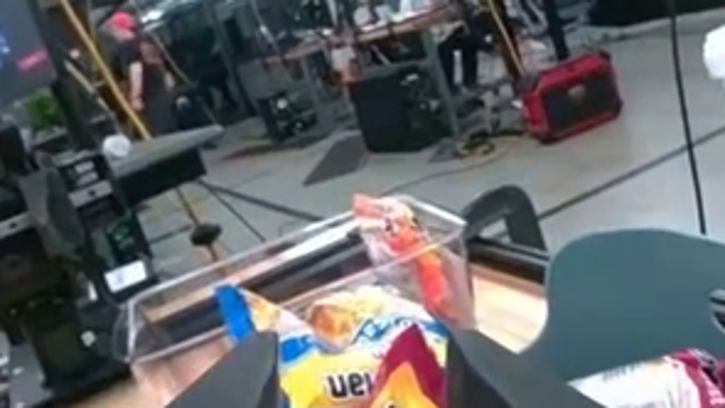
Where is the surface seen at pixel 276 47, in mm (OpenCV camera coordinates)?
(-606, -1079, 5541)

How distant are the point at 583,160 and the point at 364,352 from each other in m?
3.532

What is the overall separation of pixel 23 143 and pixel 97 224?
0.081 metres

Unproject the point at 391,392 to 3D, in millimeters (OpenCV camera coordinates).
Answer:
(12, 80, 340)

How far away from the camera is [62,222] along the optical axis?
55.1 cm

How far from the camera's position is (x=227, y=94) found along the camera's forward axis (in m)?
5.537

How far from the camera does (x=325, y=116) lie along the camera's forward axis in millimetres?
5684

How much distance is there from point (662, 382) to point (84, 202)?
436mm

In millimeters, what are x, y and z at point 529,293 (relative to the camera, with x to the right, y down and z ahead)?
(130, 71, 640)

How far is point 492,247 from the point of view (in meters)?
0.722

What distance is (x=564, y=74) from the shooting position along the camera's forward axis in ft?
13.758

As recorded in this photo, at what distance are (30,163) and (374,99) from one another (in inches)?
173.91

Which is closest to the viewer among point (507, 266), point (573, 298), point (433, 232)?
point (573, 298)

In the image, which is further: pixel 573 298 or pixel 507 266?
pixel 507 266

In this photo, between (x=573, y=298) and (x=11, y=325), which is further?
(x=11, y=325)

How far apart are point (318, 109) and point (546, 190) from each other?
248.9 centimetres

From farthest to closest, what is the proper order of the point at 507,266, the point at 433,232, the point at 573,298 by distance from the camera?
the point at 507,266
the point at 433,232
the point at 573,298

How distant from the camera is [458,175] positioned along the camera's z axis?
13.527 feet

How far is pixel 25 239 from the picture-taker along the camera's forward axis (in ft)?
1.819

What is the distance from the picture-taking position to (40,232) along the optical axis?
531 millimetres

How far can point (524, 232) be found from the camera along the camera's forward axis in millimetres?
774

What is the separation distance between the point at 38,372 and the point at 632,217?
2518 millimetres
